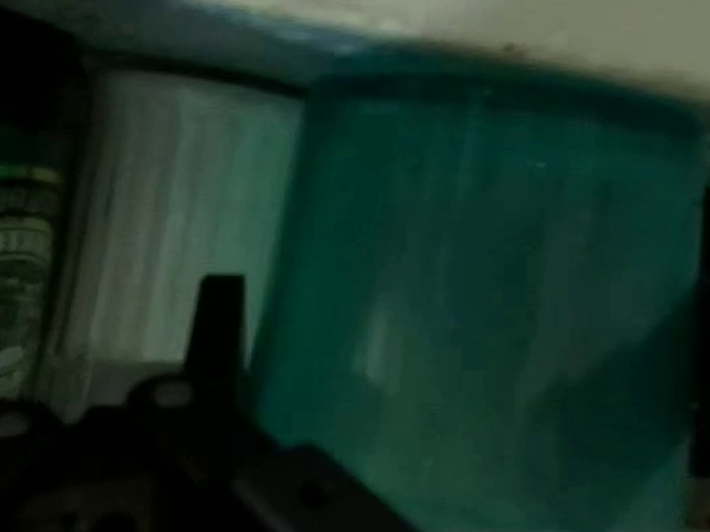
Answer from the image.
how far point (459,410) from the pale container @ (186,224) 8.6 centimeters
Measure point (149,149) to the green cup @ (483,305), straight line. 9.2 centimeters
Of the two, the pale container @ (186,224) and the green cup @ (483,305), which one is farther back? the pale container
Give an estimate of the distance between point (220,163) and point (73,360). 5.1 centimeters
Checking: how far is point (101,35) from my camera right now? 17.4 centimeters
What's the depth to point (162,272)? 19.7 centimeters
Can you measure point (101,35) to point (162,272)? 5.0 centimeters
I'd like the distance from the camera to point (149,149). 19.6 centimeters
